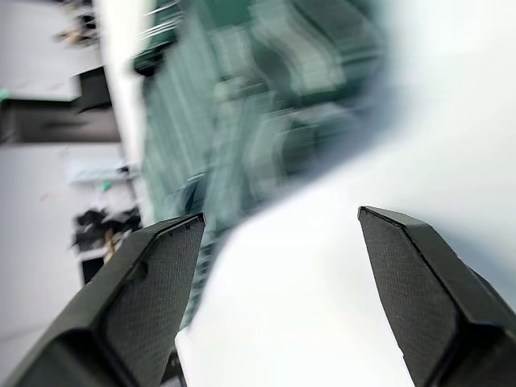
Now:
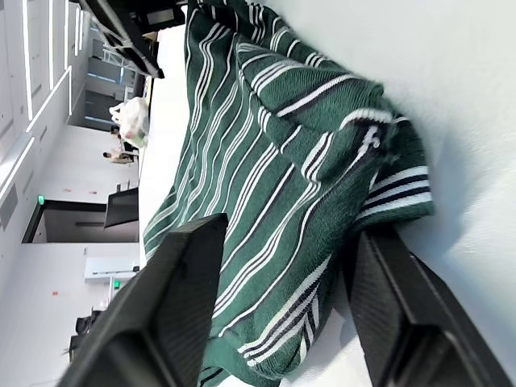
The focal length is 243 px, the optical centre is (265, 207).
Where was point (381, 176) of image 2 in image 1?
moved
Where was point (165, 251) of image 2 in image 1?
on the gripper
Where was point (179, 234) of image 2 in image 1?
on the gripper
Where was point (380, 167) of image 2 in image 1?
moved
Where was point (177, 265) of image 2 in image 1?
on the gripper
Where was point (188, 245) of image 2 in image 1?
on the gripper
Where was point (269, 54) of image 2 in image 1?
out of view
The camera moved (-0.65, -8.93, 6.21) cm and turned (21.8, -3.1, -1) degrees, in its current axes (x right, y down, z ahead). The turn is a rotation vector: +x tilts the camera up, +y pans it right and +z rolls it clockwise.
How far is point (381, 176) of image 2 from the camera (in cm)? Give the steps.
Match in image 1: it moved, so can't triangulate
Estimated depth ≈ 7.3 cm
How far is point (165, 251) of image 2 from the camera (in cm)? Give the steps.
Match in image 1: it moves with the camera, so can't triangulate
Estimated depth ≈ 6.6 cm
